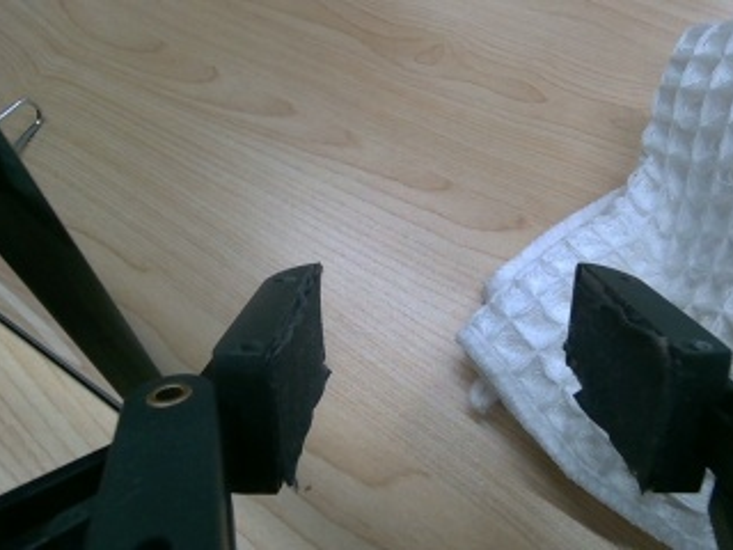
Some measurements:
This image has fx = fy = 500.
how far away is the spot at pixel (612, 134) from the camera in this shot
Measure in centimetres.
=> 19.1 cm
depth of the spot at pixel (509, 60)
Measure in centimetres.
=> 21.8 cm
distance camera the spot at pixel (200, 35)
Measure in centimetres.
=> 26.5 cm
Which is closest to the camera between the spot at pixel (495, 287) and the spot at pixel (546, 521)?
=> the spot at pixel (546, 521)
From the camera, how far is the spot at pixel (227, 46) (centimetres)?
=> 25.7 cm
